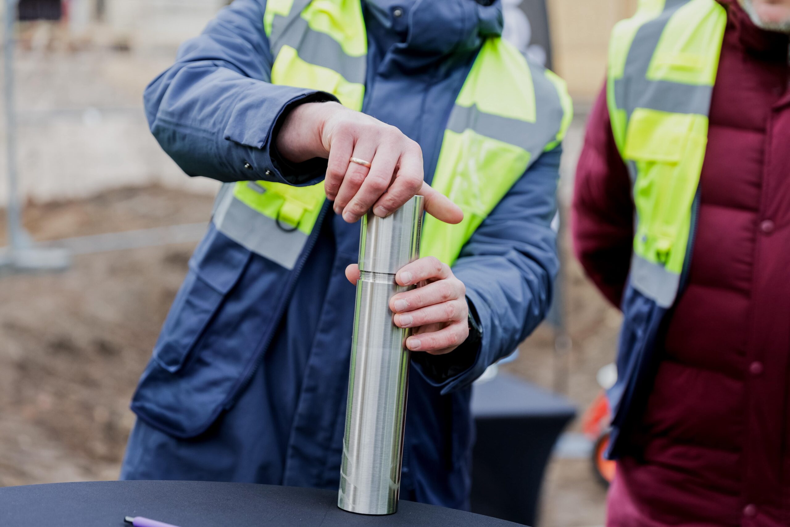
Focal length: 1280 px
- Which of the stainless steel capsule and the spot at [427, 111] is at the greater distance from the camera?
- the spot at [427, 111]
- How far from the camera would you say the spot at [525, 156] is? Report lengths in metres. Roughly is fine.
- about 1.7 metres
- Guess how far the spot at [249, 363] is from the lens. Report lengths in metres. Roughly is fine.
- about 1.6 metres
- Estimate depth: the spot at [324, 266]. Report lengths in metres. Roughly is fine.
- about 1.6 metres
